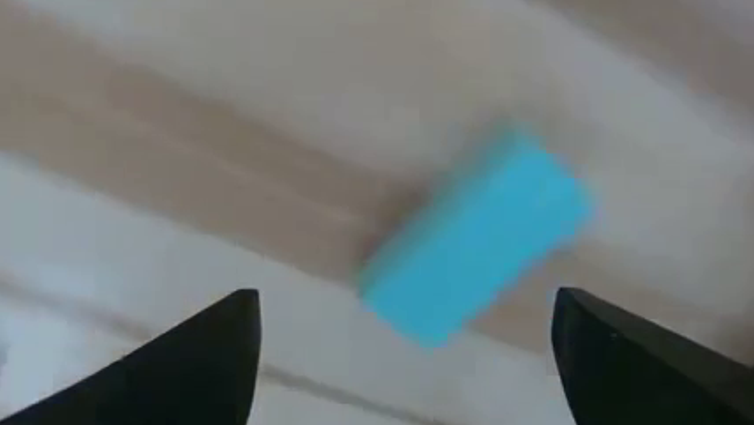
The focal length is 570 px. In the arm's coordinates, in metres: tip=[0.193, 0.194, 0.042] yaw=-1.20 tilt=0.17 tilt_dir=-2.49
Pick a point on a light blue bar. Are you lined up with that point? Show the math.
Light blue bar: at (476, 238)
Spot straight below the gripper: (391, 205)
Gap right in the image: about 0.020 m
Gap up in the image: about -0.002 m
Image right, in the arm's axes = (cos(yaw), sin(yaw)) = (cos(-1.20), sin(-1.20)) = (0.362, -0.932)
Image up, in the arm's axes = (-sin(yaw), cos(yaw)) = (0.932, 0.362)
Move = gap right * image right + gap up * image up = 0.020 * (0.362, -0.932) + (-0.002) * (0.932, 0.362) = (0.005, -0.019) m
Target = tip + move = (0.193, 0.194) + (0.005, -0.019) = (0.198, 0.175) m
Distance to move = sqrt(0.005^2 + (-0.019)^2) = 0.01965 m
Lined up (within 0.02 m)? 0.01965 < 0.02, so yes
